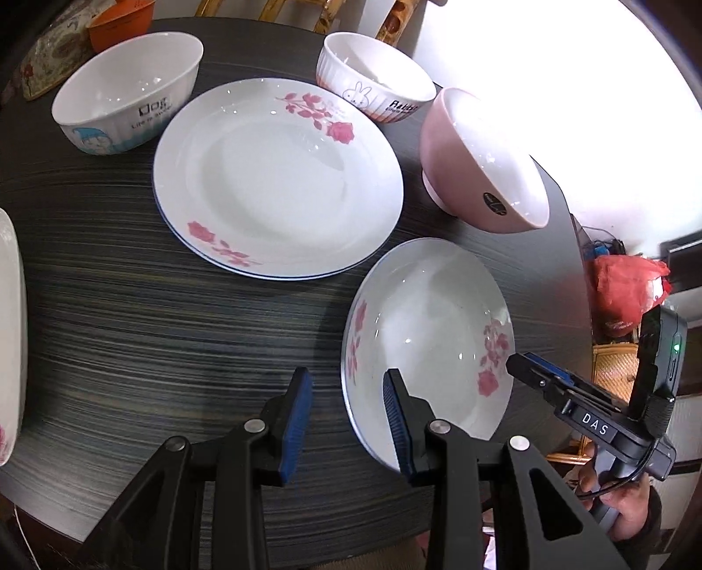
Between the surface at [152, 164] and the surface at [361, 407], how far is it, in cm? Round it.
21 cm
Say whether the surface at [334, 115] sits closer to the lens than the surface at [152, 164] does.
no
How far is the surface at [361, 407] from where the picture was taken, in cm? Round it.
14 cm
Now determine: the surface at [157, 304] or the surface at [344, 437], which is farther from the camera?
the surface at [344, 437]
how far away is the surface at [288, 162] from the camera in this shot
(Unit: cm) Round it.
17 cm
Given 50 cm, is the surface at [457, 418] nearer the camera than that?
yes
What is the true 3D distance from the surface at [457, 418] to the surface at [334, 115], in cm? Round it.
26 cm
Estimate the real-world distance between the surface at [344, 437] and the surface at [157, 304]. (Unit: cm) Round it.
14 cm
